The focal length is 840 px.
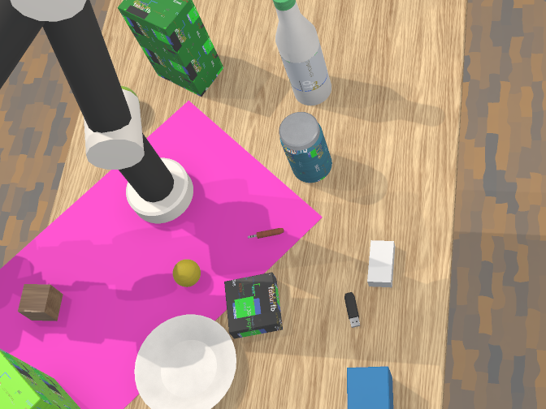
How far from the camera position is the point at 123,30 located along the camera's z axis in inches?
57.28

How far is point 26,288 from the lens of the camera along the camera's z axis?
1.224 m

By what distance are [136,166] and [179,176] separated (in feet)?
0.378

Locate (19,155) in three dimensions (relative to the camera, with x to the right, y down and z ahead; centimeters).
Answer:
(-77.0, -15.0, 257.7)

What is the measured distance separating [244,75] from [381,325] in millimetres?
476

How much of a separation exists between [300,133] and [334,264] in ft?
0.627

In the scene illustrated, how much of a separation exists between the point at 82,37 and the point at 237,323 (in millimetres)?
441

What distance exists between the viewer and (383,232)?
1.185 m

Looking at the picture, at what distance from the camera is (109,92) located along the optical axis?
1.010 m

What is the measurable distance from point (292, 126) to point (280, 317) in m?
0.265

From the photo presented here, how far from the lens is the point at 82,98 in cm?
100.9

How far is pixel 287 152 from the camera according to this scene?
3.861 ft

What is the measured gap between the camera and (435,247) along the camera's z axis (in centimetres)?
115.9

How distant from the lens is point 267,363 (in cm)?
113.9

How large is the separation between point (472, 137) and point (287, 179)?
3.760ft

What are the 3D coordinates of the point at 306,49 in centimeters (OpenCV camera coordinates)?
(4.7, -21.9, 118.1)

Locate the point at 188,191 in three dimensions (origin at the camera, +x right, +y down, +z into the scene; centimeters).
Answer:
(-12.6, -2.0, 125.5)

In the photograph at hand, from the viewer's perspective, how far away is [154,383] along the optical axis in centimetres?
115.2
